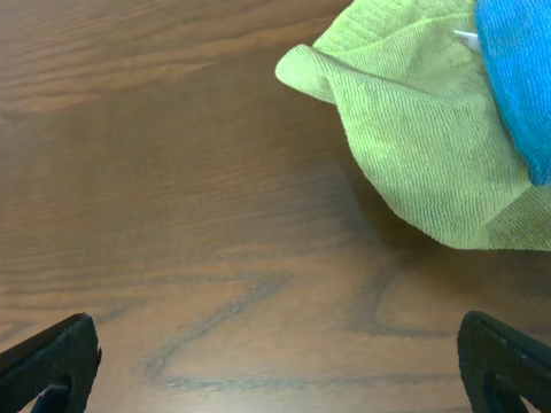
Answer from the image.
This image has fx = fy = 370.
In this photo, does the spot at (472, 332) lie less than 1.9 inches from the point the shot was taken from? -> No
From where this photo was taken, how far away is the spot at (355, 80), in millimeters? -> 208 millimeters
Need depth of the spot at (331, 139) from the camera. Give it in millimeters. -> 263 millimeters
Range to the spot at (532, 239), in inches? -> 8.1 inches
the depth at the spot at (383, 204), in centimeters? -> 24.2 centimeters
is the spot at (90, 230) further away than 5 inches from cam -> Yes
